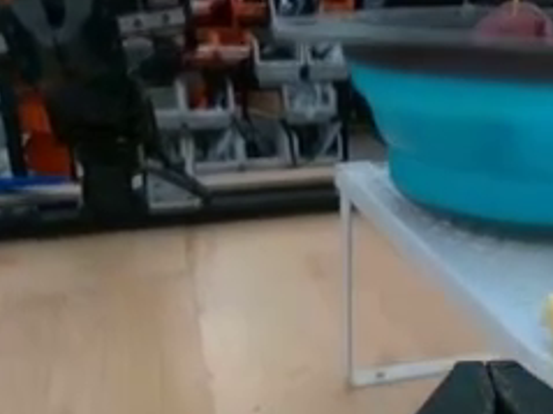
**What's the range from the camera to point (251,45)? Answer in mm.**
~2303 millimeters

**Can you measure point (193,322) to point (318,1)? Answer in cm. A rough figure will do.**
~189 centimeters

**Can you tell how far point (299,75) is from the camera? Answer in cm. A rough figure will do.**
~228 centimeters

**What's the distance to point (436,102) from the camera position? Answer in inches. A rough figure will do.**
~11 inches

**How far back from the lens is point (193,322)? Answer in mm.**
~556 millimeters

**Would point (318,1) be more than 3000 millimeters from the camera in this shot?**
no

